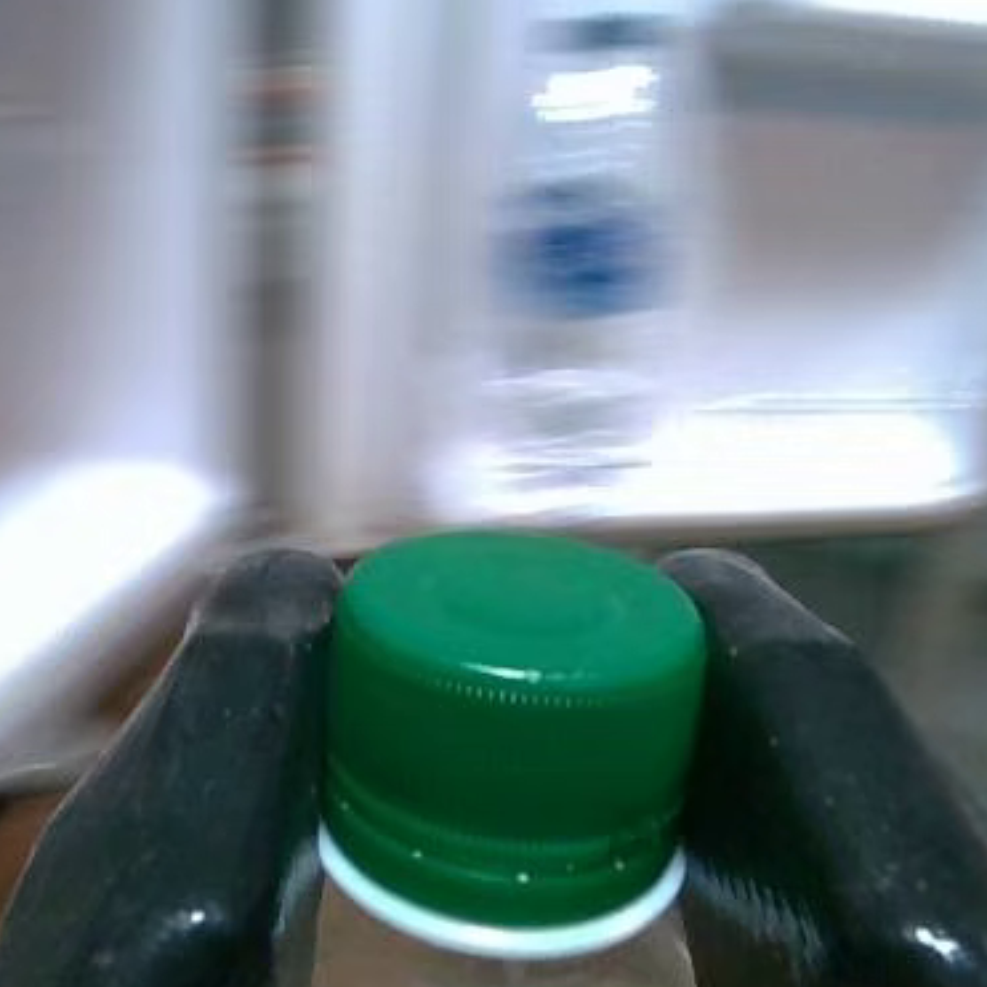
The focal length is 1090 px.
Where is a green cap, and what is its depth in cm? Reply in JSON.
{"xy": [514, 722], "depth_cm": 6.9}
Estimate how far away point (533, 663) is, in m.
0.070
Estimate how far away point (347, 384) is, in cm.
52.5
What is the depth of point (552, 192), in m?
0.467
